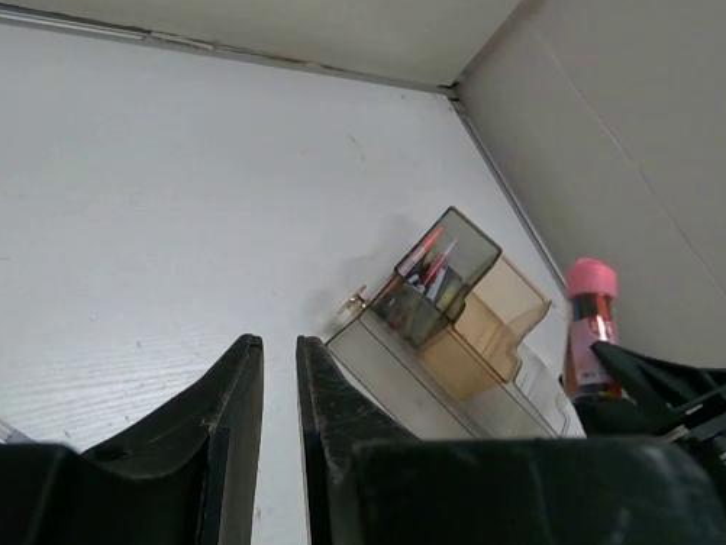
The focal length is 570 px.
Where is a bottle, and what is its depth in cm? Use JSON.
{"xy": [591, 279], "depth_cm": 50.9}
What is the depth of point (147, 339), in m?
0.458
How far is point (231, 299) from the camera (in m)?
0.517
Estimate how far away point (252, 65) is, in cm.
70.6
